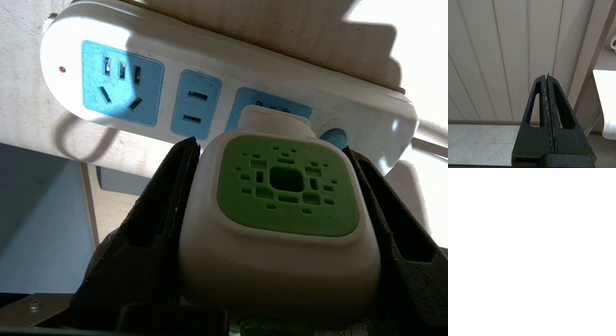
How far back from the lens is the power strip near (130, 80)?
Options: 0.449 metres | 0.089 metres | 0.153 metres | 0.262 metres
0.153 metres
How far back from the lens is pixel (57, 34)?
Options: 0.251 metres | 0.147 metres
0.147 metres
How far back from the lens is pixel (288, 257)?
Options: 0.007 metres | 0.016 metres | 0.033 metres | 0.072 metres
0.072 metres
How far back from the lens is pixel (48, 214)?
Options: 1.124 metres | 2.100 metres
1.124 metres
How far back from the lens is pixel (136, 68)?
Options: 0.150 metres | 0.081 metres
0.150 metres
